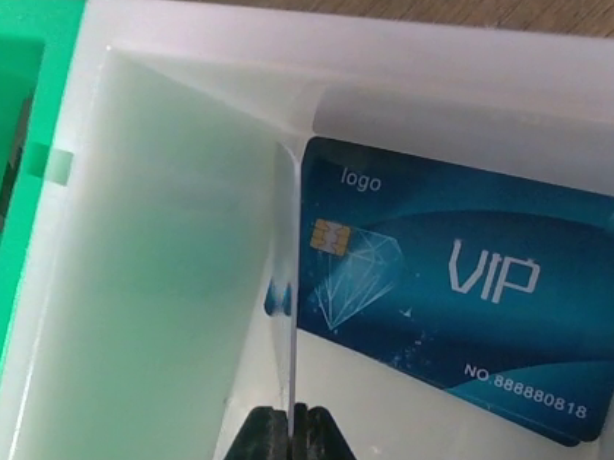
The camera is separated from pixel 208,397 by 161 millimetres.
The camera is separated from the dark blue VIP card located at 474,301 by 139 millimetres.
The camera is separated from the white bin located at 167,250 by 130 millimetres.
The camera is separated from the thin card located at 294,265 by 158 millimetres.
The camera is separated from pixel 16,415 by 111 millimetres.
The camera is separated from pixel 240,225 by 154 millimetres.
